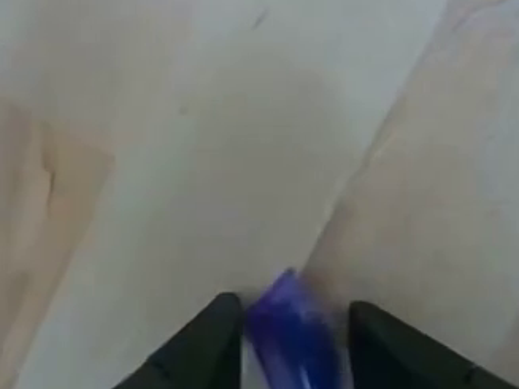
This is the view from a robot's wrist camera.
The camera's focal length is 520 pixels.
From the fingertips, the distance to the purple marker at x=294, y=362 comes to 1 centimeter.
